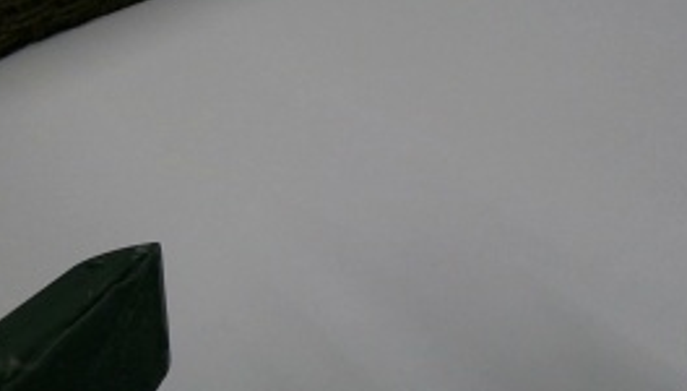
Operator: The surface at 11,69 — depth?
Robot: 35.2 centimeters
Operator: What's the camera depth reading for the surface at 644,175?
Robot: 22.4 centimeters
Operator: Tell me how far into the scene the surface at 480,303 sits, measured from the camera.
Robot: 19.2 centimeters
